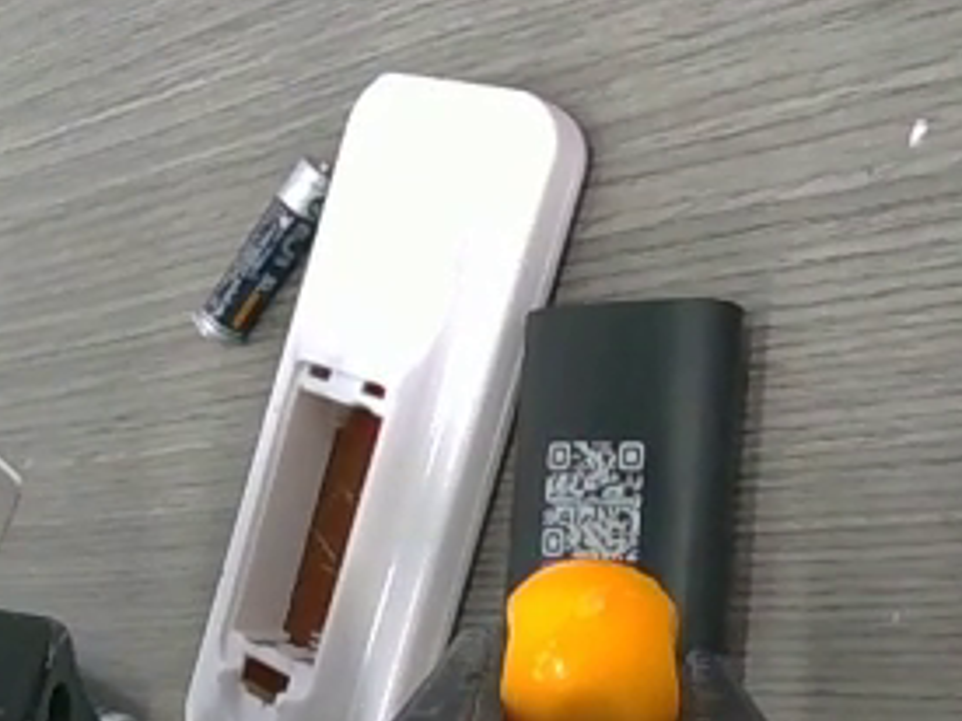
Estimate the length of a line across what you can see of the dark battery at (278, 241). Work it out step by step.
Physical size: about 4.1 cm
Edge pixels: (214, 338), (327, 169)
Size in pixels = sqrt((327 - 214)^2 + (338 - 169)^2) = 203 px
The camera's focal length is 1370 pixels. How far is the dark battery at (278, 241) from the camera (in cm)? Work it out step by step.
Depth = focal length * physical size / size in pixels = 1370 * 4.1 / 203 = 27.7 cm
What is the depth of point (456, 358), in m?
0.230
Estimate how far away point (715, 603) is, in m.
0.208
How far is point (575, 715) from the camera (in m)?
0.117
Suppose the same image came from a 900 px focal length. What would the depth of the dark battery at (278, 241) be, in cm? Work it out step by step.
Depth = focal length * physical size / size in pixels = 900 * 4.1 / 203 = 18.2 cm
